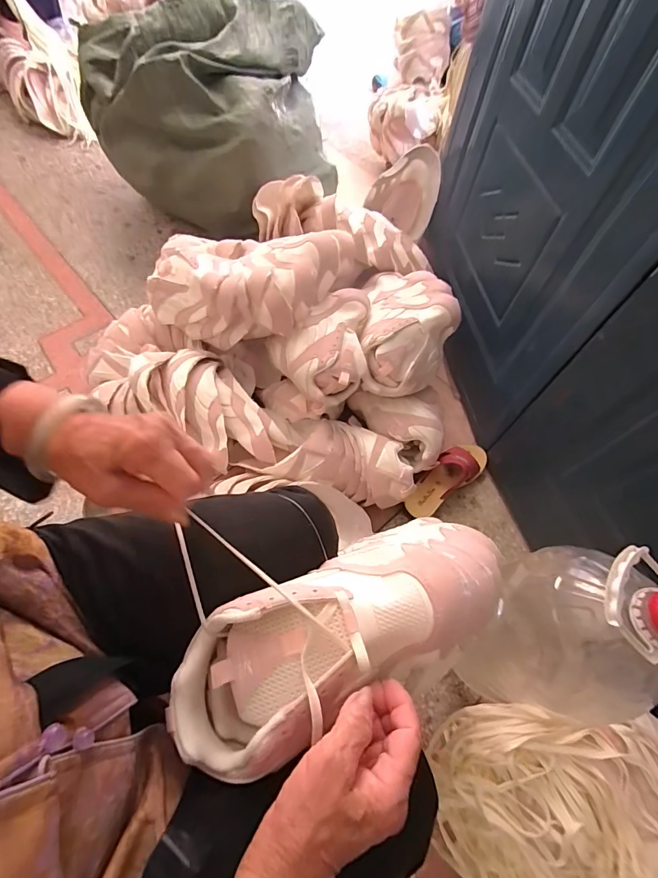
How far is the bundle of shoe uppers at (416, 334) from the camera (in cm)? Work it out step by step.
Edge pixels: (410, 273), (410, 394)
Real size parallel to the image plane ≈ 24.3 cm
Size in pixels = 394 - 273 = 121 px
Focal length ≈ 400 px
Distance = focal length * real size / size in pixels = 400 * 24.3 / 121 = 80.3 cm
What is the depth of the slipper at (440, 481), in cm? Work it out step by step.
Edge pixels: (406, 511), (481, 448)
Real size parallel to the image plane ≈ 20.1 cm
Size in pixels = sqrt((481 - 406)^2 + (511 - 448)^2) = 98 px
Distance = focal length * real size / size in pixels = 400 * 20.1 / 98 = 82.0 cm
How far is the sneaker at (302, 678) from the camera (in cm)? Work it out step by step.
Edge pixels: (168, 730), (499, 554)
Real size parallel to the image plane ≈ 31.8 cm
Size in pixels = sqrt((499 - 168)^2 + (730 - 554)^2) = 375 px
Distance = focal length * real size / size in pixels = 400 * 31.8 / 375 = 33.9 cm
